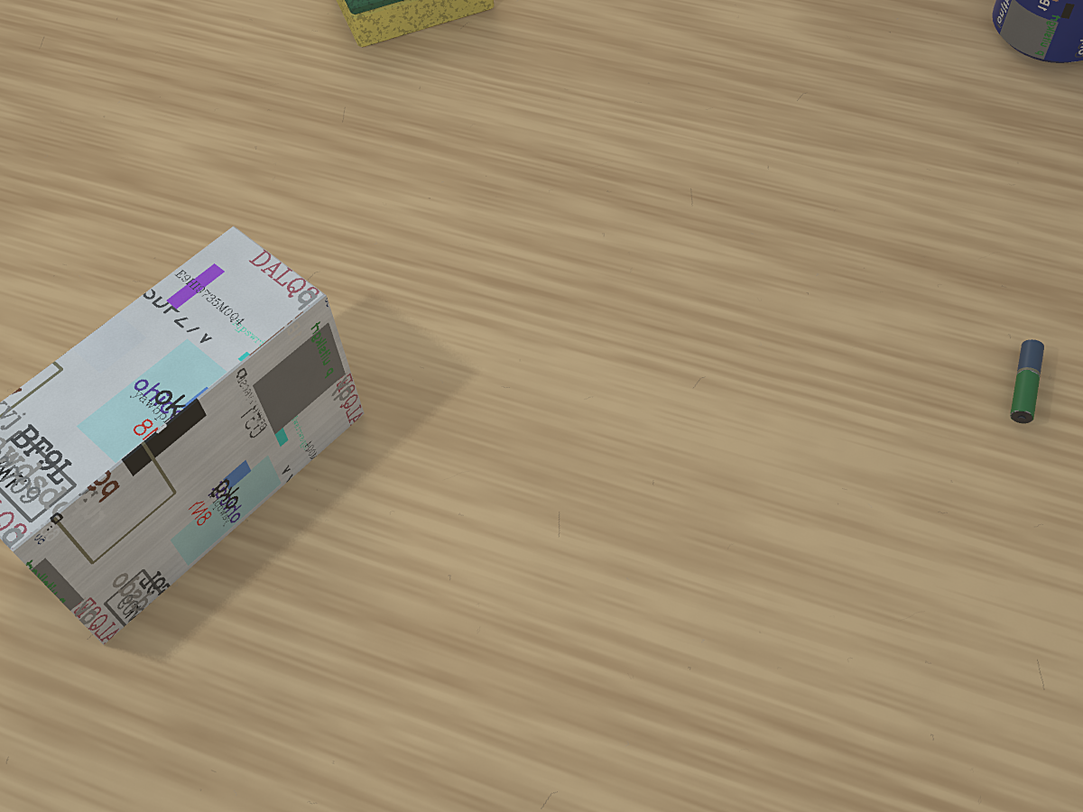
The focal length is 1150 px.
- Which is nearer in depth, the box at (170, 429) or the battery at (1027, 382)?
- the box
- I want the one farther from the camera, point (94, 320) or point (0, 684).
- point (94, 320)
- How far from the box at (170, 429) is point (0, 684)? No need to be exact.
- 15 cm
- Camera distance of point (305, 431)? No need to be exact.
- 54 cm
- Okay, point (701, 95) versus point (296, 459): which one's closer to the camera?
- point (296, 459)
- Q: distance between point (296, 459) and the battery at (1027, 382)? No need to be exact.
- 35 cm
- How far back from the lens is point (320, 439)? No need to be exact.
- 55 cm
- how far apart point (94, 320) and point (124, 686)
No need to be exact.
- 21 cm
